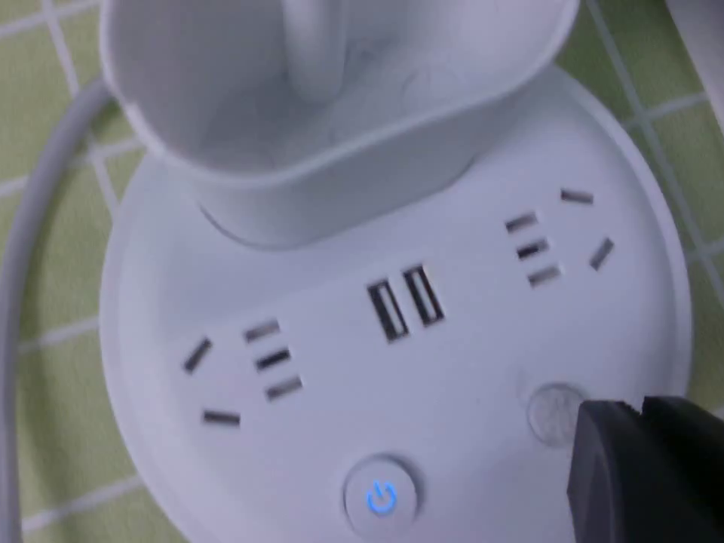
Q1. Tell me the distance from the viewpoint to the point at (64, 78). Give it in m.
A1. 0.180 metres

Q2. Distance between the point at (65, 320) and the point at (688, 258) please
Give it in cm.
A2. 16.3 centimetres

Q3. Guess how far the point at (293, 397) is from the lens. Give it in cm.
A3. 14.5 centimetres

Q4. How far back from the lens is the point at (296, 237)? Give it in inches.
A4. 5.5 inches

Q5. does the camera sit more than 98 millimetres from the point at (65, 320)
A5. yes

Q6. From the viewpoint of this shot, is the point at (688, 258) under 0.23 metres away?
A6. yes

